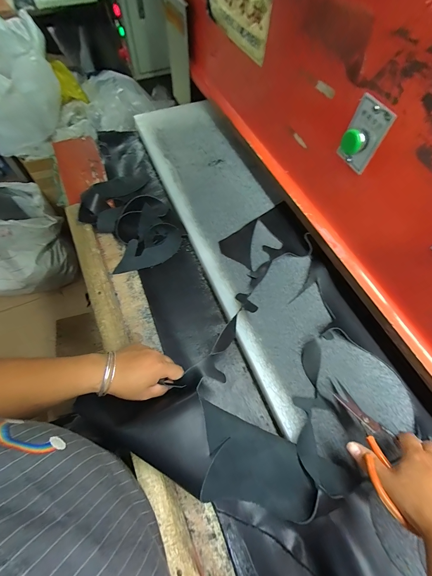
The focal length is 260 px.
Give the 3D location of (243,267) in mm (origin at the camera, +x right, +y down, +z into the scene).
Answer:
(60, -45, 556)

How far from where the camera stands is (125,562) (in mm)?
196

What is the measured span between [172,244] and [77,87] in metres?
1.082

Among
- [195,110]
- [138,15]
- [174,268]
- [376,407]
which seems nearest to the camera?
[376,407]

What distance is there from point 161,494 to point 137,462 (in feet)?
0.176

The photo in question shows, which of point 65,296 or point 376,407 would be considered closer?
point 376,407

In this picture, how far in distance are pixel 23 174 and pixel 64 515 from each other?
4.825 feet

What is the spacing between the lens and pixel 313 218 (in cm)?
53.3

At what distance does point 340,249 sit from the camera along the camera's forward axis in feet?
1.631

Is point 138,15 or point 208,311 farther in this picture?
point 138,15

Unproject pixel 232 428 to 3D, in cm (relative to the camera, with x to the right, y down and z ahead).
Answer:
(2.6, 21.8, 40.4)

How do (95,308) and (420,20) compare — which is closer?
(420,20)

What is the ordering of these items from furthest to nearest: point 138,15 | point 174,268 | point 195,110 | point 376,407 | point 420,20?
point 138,15 → point 195,110 → point 174,268 → point 376,407 → point 420,20

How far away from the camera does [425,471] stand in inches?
11.95

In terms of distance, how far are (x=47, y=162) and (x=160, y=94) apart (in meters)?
0.602

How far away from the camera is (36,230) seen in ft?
4.218

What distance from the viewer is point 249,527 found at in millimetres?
384

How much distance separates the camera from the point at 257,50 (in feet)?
1.751

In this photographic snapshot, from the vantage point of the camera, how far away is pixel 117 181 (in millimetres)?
660

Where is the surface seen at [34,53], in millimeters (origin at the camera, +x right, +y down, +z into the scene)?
(-583, -749, 834)

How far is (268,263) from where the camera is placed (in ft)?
1.819

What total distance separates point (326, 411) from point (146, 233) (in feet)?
1.645

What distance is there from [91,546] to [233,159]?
754 millimetres
